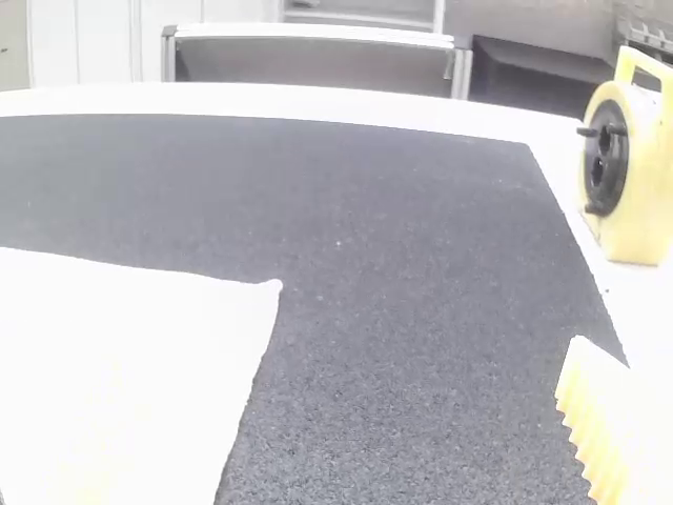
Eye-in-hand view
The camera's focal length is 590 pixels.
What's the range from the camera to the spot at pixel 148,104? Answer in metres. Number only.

0.937

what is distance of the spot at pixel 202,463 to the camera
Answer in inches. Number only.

12.3

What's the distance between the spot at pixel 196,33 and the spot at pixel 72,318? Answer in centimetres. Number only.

117.0

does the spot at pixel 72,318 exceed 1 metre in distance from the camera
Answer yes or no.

no

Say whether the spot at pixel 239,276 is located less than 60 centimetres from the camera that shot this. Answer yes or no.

yes

